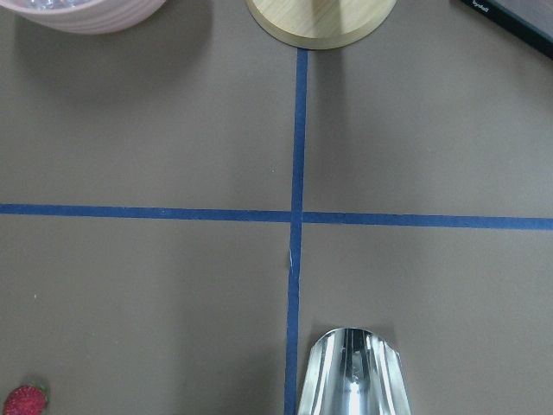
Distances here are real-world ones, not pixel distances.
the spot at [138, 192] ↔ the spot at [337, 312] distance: 21 cm
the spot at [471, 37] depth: 36 cm
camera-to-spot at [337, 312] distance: 35 cm
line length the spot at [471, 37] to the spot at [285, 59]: 17 cm
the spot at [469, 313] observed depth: 34 cm
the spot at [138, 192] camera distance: 37 cm
